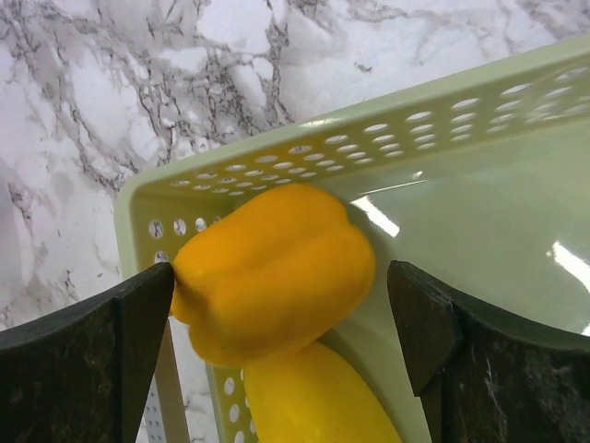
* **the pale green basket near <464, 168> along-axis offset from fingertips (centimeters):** 5.1
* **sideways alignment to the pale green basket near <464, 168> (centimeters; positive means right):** +9.0
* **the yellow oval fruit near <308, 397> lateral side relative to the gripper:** right
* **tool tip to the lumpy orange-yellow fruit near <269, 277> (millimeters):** 11
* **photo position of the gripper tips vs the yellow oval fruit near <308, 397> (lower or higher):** higher
